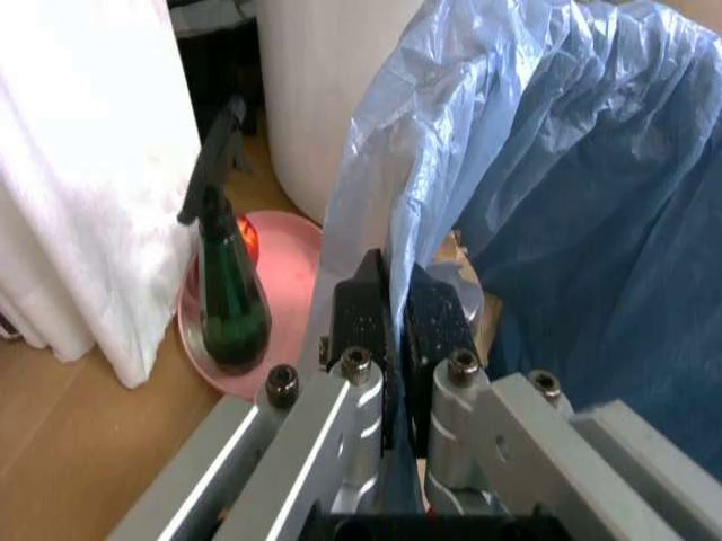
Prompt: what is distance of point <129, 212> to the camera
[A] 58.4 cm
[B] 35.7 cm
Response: [B] 35.7 cm

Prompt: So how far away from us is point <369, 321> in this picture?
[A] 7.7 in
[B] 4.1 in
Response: [B] 4.1 in

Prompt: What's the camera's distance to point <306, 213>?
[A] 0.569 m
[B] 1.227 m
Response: [A] 0.569 m

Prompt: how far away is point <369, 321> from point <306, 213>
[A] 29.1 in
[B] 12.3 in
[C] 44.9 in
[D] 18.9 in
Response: [D] 18.9 in

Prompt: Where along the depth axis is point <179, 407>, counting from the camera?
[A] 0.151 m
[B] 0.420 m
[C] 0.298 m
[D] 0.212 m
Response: [B] 0.420 m

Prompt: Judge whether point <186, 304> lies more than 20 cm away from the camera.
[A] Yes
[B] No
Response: [A] Yes

